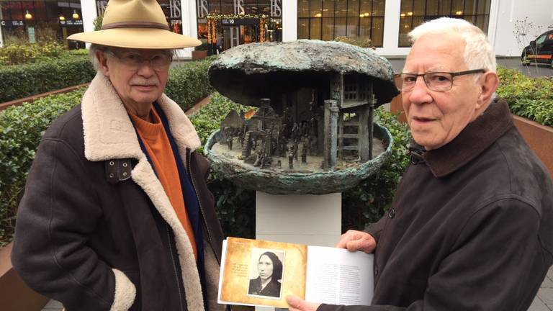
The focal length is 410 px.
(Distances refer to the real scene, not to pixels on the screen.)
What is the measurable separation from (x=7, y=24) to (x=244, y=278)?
37.1m

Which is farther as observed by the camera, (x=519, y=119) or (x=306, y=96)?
(x=519, y=119)

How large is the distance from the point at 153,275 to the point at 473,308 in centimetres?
121

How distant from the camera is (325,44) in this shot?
2.60m

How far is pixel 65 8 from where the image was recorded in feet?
103

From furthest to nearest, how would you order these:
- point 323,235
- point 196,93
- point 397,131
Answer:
point 196,93 > point 397,131 > point 323,235

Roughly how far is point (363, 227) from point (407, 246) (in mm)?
2890

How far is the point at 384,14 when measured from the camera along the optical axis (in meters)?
26.2

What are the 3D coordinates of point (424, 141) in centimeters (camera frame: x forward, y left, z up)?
(143, -52, 5)

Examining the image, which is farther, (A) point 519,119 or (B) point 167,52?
(A) point 519,119

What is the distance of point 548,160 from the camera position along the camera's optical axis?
17.5 feet

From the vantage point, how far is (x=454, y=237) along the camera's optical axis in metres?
1.24

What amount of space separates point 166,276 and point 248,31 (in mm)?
28422

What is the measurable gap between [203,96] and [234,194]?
8324mm

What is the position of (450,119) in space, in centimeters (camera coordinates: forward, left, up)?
(136, -58, 12)

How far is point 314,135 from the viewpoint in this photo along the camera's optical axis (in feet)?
10.5

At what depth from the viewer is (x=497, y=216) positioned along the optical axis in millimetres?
1158

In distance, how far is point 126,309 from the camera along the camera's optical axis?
5.56 feet

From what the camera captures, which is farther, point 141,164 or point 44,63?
point 44,63

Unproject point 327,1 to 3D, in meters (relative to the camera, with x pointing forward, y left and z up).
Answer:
(27.67, -3.49, 10.46)

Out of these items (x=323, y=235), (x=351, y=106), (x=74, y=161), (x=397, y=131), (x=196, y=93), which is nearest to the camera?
(x=74, y=161)

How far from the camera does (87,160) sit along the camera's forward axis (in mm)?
1588

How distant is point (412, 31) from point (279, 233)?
216cm
